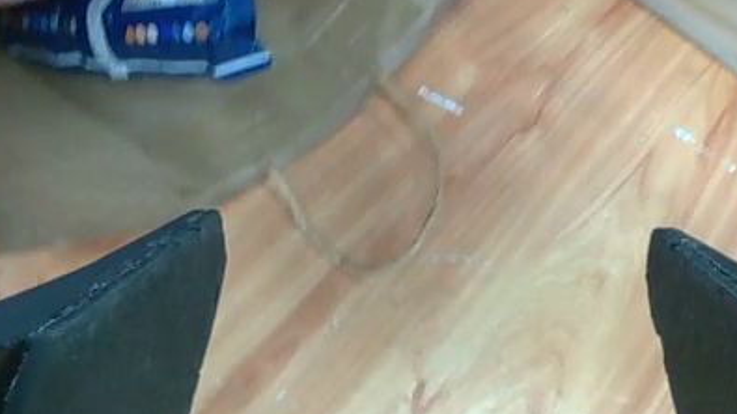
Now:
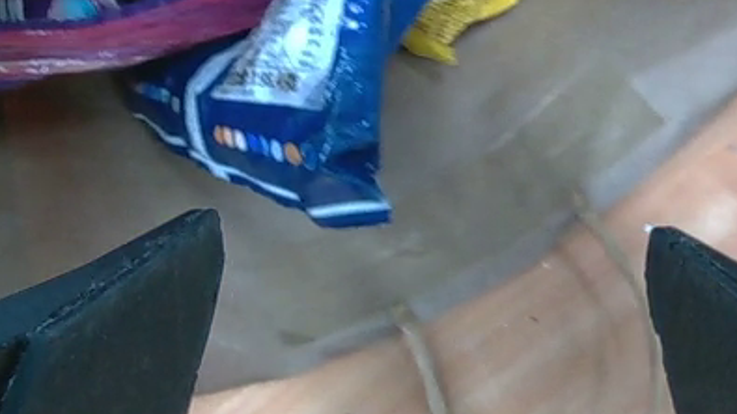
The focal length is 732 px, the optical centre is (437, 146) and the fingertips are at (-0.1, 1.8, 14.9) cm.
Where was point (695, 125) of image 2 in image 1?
[441, 12]
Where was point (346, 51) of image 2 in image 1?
out of view
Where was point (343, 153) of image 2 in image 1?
[236, 26]
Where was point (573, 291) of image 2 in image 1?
[377, 135]
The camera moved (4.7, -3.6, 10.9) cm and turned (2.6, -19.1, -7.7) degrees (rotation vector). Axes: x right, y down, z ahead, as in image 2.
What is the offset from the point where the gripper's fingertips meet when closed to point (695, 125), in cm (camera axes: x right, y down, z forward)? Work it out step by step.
Same point in image 1: (441, 12)
Lens distortion: small
Corrected for the turn = (441, 12) rotated by (-2.6, 19.1, 7.7) degrees = (711, 58)
Parallax in y = 58 − 125 = -67 px
Pixels from centre = 58 − 146 = -88 px
Depth = (focal length × move down − pixels from centre × move ahead) ÷ parallax = (732 × (-3.6) − (-88) × 10.9) ÷ (-67) = (-2635.2 − (-959.2)) ÷ (-67) = -1676 ÷ (-67) = 25.0 cm
Right of the camera = (x − centre x) × depth ÷ focal length = (695 − 437) × 25.0 ÷ 732 = 8.8 cm
Down from the camera = (y − centre y) × depth ÷ focal length = (125 − 146) × 25.0 ÷ 732 = -0.7 cm
From the fingertips = (right, down, depth) − fingertips = (8.8, -0.7, 25.0) − (-0.1, 1.8, 14.9) = (8.9, -2.5, 10.1) cm
If I closed now, would that point be between the fingertips? no
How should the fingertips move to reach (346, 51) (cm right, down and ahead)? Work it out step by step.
Same point in image 1: out of view, so can't triangulate
Depth by eye ≈ 17.2 cm
Right of the camera = (x − centre x) × depth ÷ focal length = (346 − 437) × 17.2 ÷ 732 = -2.1 cm
Down from the camera = (y − centre y) × depth ÷ focal length = (51 − 146) × 17.2 ÷ 732 = -2.2 cm
From the fingertips = (right, down, depth) − fingertips = (-2.1, -2.2, 17.2) − (-0.1, 1.8, 14.9) = (-2.0, -4.0, 2.3) cm
If I closed now, would that point be between the fingertips? no
